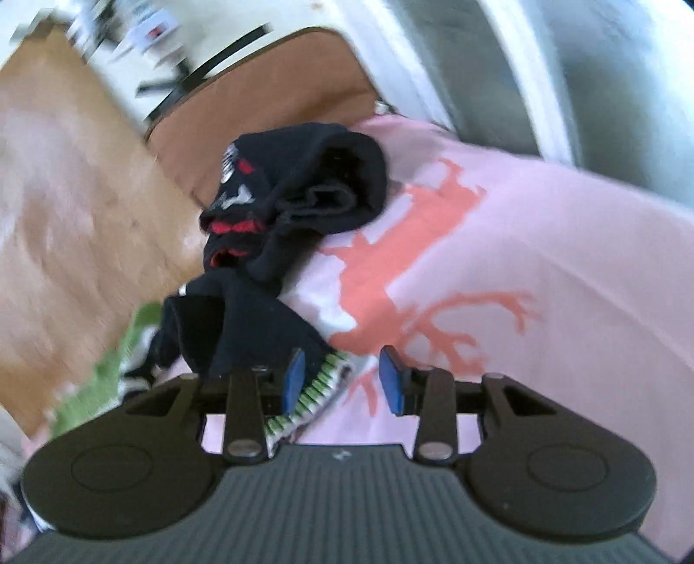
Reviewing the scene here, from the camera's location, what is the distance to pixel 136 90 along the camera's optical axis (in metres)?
0.29

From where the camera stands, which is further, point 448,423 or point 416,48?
point 416,48

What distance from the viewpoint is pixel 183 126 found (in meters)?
0.34

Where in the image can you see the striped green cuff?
(317, 391)

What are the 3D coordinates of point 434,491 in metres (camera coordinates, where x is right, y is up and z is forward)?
(0.015, -0.034, 0.047)

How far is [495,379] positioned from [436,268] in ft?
0.31

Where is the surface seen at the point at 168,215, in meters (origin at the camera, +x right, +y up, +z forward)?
(-0.240, 0.104, 0.372)

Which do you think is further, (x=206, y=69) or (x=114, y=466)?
(x=206, y=69)

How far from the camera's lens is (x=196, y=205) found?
0.38m

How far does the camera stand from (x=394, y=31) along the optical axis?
363 millimetres

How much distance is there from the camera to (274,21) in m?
0.32

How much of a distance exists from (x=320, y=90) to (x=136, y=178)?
27.2 centimetres

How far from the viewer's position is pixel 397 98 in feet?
1.48

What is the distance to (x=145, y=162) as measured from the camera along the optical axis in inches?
13.22

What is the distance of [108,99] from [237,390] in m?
0.46

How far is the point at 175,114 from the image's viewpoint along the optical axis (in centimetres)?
32.5

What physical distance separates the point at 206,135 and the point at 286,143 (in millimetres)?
166

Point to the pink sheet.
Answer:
(564,260)

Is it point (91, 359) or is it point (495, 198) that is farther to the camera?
point (91, 359)
